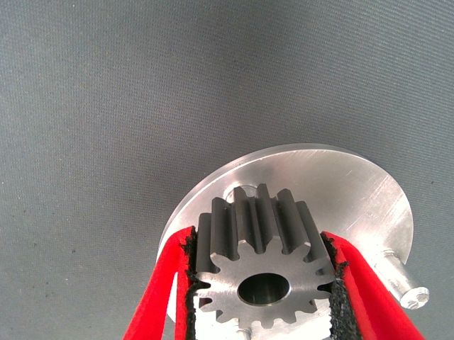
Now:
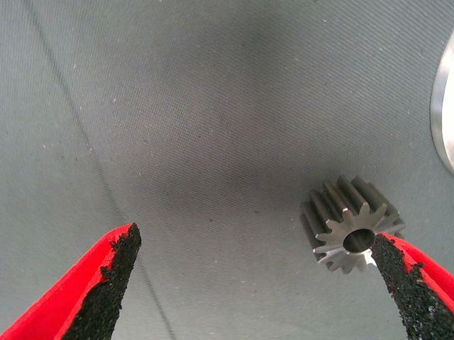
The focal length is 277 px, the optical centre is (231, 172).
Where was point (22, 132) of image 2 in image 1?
out of view
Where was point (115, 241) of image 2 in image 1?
on the gripper
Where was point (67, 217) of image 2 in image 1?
out of view
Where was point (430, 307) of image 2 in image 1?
on the gripper
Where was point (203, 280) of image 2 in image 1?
out of view
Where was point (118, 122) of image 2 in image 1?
out of view
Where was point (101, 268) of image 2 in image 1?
on the gripper
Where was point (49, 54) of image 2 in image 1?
out of view
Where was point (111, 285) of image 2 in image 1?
on the gripper
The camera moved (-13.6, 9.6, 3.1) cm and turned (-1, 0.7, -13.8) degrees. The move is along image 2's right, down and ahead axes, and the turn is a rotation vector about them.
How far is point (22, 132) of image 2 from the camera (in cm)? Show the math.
Same point in image 1: out of view, so can't triangulate
Depth by eye ≈ 11.7 cm
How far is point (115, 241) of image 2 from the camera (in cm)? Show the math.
Same point in image 1: it moves with the camera, so can't triangulate
Depth by eye ≈ 8.1 cm
